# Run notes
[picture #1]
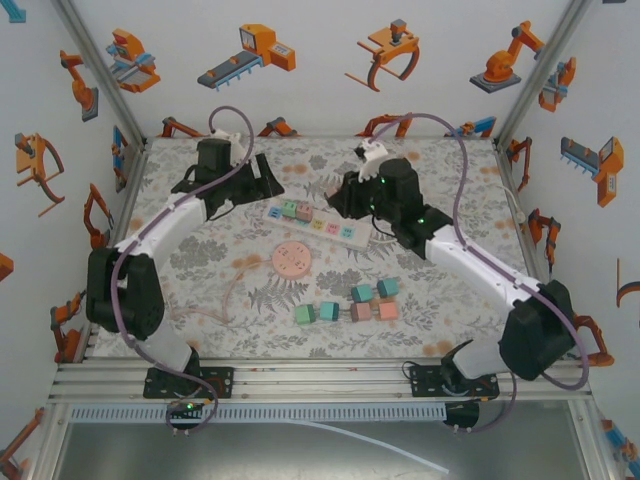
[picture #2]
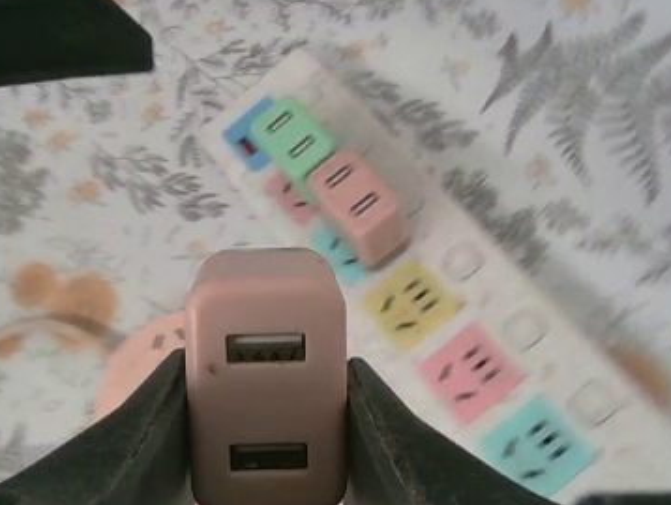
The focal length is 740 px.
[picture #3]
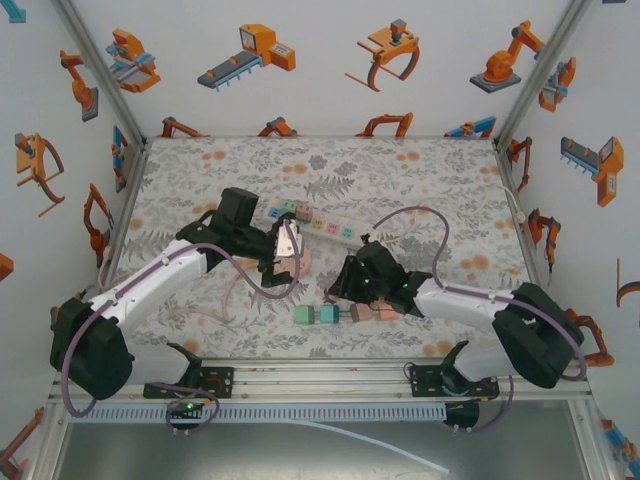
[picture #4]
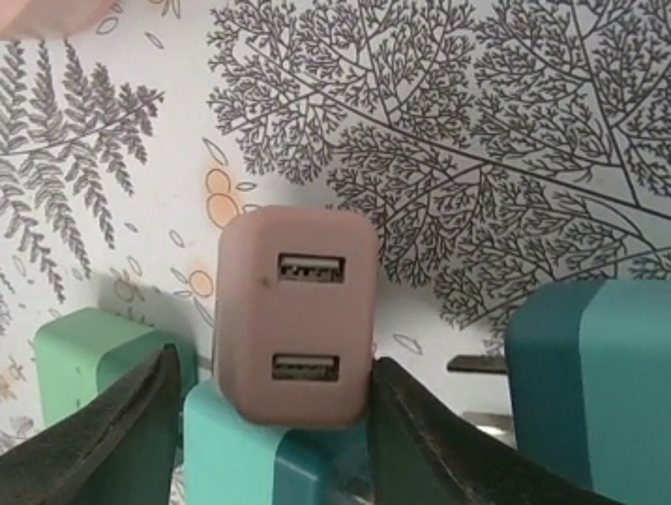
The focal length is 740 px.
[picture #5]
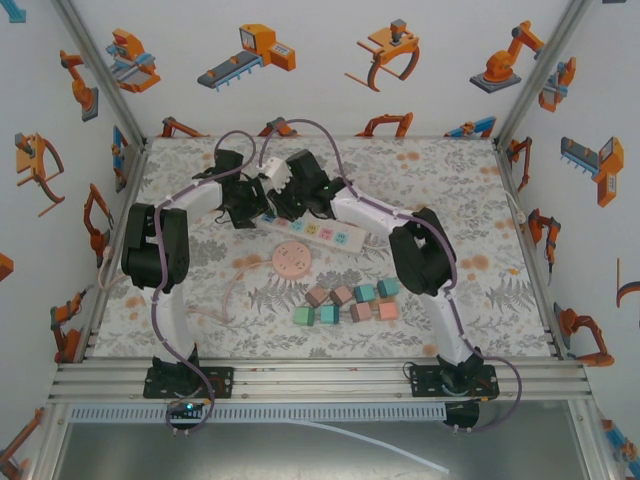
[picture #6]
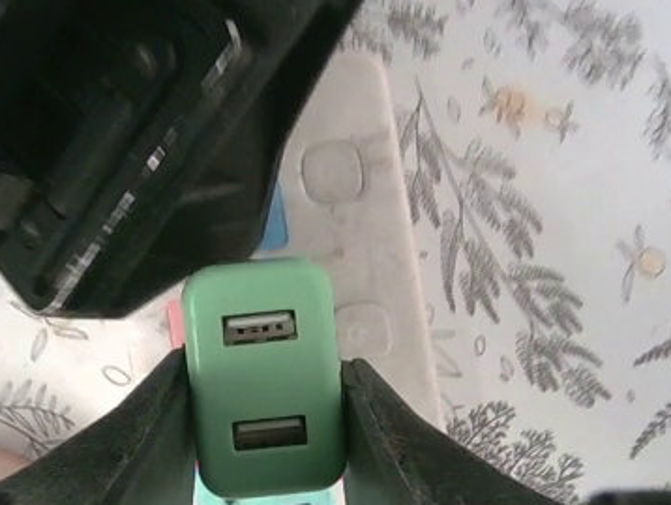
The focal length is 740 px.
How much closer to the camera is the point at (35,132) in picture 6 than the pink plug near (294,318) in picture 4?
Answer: 3.0cm.
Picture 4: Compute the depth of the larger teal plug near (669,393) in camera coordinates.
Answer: 11.7cm.
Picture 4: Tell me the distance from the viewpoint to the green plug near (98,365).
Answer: 19.8cm.
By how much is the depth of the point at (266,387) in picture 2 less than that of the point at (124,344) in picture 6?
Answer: 9.9cm.
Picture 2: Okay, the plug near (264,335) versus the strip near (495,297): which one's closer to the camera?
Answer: The plug.
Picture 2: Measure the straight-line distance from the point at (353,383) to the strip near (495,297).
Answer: 22.2cm.
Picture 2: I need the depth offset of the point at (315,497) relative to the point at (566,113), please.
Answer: -27.1cm.
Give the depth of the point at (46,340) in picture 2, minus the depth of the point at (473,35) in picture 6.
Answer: 19.9cm.
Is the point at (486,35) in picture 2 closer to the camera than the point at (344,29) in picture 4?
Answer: No.
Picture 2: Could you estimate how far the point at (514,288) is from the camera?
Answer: 33.6cm.
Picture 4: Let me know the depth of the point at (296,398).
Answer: 13.8cm.
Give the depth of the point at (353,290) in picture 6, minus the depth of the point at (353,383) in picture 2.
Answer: 6.5cm.
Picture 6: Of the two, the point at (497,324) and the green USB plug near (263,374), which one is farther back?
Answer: The point at (497,324).
